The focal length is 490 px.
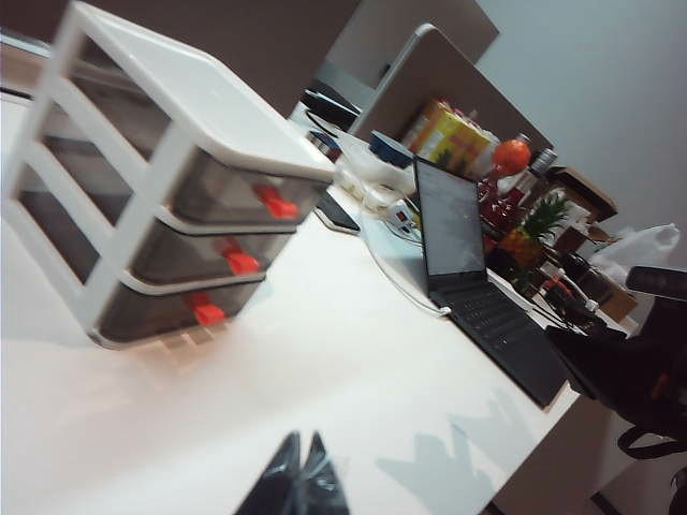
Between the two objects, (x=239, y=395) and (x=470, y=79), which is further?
(x=470, y=79)

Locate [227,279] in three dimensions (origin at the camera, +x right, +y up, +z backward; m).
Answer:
(-0.091, -0.015, -0.354)

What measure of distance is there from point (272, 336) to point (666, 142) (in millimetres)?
2281

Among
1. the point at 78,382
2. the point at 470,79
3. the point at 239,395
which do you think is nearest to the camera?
the point at 78,382

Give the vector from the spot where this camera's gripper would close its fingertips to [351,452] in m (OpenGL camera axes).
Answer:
(0.008, -0.108, -0.274)

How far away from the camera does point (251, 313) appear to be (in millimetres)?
435

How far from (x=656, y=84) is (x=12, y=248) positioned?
8.110 feet

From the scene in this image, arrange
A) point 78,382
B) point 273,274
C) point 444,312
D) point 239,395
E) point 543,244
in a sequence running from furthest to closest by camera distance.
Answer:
point 543,244 → point 444,312 → point 273,274 → point 239,395 → point 78,382

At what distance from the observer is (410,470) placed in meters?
0.392

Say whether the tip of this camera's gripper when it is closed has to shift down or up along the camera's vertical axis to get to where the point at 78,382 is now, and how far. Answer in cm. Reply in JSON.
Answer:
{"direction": "down", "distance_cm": 3.3}

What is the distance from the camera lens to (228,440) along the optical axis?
0.311 metres

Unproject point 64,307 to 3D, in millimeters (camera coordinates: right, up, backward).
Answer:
(-187, -32, -319)

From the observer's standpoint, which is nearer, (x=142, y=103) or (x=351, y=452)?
(x=142, y=103)

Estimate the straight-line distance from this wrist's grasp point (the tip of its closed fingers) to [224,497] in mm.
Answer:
217

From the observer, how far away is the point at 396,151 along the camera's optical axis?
0.945 m

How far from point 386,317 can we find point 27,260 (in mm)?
377

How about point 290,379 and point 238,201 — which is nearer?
point 238,201

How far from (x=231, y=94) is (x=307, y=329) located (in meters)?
0.223

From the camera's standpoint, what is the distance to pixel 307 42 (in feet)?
2.689

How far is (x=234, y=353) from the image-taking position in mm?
379

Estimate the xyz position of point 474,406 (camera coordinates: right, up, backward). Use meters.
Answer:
(0.136, -0.164, -0.544)

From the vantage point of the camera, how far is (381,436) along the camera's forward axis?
405 mm

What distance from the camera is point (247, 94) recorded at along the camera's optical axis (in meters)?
0.383

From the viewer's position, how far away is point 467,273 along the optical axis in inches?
33.75

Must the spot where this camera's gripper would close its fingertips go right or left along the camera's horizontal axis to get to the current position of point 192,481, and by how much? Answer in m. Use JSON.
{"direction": "left", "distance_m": 0.080}

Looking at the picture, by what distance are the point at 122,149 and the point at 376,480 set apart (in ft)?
0.931

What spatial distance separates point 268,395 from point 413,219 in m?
0.621
